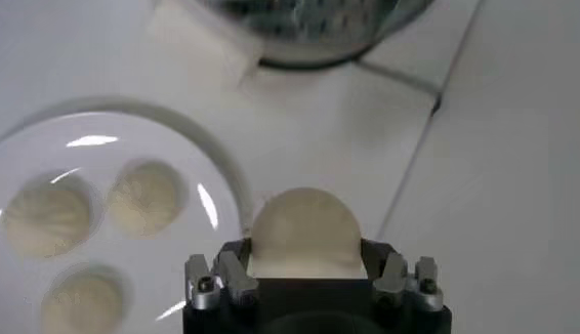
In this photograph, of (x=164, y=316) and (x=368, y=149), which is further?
(x=368, y=149)

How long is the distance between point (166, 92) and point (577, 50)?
1.829 feet

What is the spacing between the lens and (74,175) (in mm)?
425

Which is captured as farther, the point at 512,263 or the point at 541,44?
the point at 541,44

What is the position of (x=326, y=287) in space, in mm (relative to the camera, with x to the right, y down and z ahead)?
(17, 57, 159)

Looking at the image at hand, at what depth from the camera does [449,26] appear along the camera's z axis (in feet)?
2.050

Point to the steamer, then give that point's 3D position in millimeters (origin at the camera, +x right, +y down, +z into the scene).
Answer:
(301, 18), at (13, -164, 371)

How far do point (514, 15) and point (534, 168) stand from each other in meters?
0.339

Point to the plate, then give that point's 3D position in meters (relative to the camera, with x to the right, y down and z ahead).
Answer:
(154,131), at (-0.184, -0.048, 0.454)

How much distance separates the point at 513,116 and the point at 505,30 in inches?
9.12

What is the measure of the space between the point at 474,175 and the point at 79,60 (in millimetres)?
545

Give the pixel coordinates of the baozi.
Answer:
(304, 232)

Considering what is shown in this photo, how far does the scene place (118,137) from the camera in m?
0.428

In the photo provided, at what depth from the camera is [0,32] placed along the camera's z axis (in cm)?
40.5

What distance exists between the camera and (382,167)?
58.0 centimetres

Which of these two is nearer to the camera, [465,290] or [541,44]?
[465,290]

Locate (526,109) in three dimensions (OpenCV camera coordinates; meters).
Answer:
(0.323, -0.079, 0.455)

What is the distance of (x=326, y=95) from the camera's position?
54.2 centimetres

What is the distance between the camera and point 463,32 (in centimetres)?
63.4

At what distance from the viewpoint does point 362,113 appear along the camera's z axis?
0.564m
